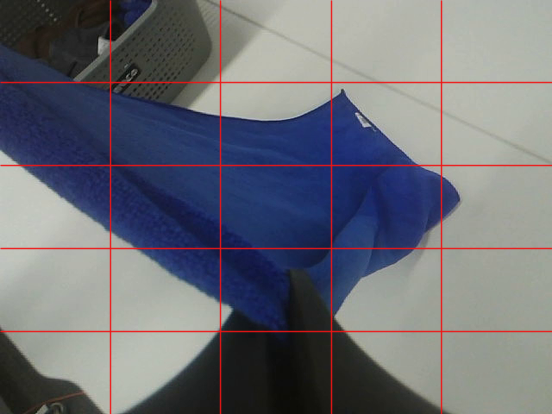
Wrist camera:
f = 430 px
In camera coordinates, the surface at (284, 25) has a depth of 69cm.
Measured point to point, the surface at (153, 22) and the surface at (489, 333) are 54cm apart.
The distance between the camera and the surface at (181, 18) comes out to 59cm.
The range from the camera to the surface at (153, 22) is 55cm.
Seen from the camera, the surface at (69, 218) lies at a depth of 62cm.
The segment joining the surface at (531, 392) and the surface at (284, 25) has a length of 59cm.
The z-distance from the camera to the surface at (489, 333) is 47cm.
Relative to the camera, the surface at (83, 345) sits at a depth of 54cm.
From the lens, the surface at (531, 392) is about 44cm away.
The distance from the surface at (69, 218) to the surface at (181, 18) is 32cm.
